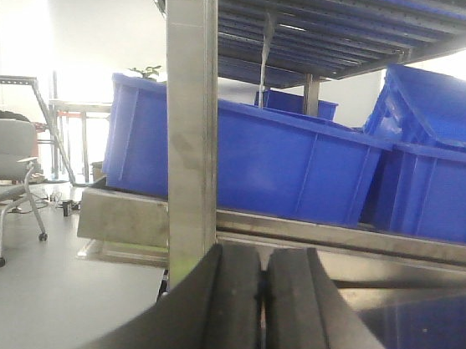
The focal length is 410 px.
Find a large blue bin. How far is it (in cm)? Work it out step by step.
Pixel: (439, 194)
Opposite edges: (450, 239), (465, 153)
Size in pixels = √((465 − 450)² + (239 − 153)²) = 87 px
Real size ≈ 14.4 cm
Distance from the camera = focal length × real size / size in pixels = 410 × 14.4 / 87 = 67.9 cm
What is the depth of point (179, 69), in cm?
51.2
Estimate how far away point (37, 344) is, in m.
1.57
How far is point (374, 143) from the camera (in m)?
0.70
